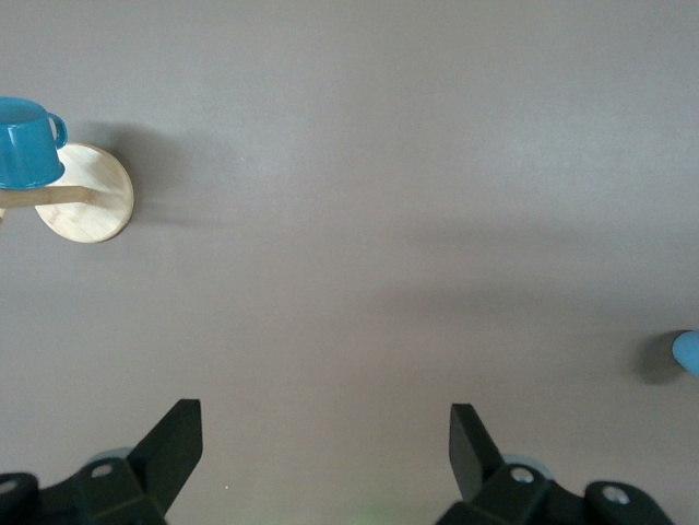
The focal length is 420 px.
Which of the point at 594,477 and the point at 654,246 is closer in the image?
the point at 654,246

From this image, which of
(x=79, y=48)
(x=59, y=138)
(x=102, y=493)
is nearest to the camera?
(x=102, y=493)

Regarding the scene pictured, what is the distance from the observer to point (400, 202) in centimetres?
57.7

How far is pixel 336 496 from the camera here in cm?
66.9

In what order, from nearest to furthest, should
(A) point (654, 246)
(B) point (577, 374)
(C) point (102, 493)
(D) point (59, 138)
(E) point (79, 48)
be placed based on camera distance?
(C) point (102, 493) → (D) point (59, 138) → (E) point (79, 48) → (A) point (654, 246) → (B) point (577, 374)

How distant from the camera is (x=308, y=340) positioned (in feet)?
2.02

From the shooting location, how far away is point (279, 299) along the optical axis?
602 millimetres

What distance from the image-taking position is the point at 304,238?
0.58 metres

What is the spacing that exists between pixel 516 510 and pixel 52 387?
2.386ft

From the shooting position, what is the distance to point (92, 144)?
21.88 inches

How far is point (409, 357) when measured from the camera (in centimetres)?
62.2

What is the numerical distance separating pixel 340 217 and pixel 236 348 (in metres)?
0.24

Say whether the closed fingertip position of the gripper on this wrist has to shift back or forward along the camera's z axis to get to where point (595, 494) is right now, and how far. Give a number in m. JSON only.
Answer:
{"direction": "back", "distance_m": 0.066}

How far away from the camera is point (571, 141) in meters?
0.56

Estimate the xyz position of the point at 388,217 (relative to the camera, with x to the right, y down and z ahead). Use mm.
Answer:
(48, -68, 581)

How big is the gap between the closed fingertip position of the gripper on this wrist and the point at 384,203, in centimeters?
44.2

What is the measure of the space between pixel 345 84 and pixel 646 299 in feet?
1.72

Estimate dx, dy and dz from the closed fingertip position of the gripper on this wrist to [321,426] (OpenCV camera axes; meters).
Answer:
(-0.037, 0.179, 0.479)

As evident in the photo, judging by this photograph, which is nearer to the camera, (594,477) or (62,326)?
(62,326)

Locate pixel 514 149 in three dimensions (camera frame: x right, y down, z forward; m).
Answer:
(0.217, -0.158, 0.565)

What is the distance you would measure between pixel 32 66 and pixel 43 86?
0.03 metres

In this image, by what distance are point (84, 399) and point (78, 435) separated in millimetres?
62

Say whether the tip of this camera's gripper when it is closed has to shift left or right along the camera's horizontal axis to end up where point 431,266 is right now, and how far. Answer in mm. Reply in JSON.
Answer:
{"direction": "right", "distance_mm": 121}

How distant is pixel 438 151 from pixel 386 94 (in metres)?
0.10

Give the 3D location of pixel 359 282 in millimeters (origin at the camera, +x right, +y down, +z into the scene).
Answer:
(10, 22, 599)

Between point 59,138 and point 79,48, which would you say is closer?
point 59,138

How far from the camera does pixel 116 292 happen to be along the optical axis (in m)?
0.60
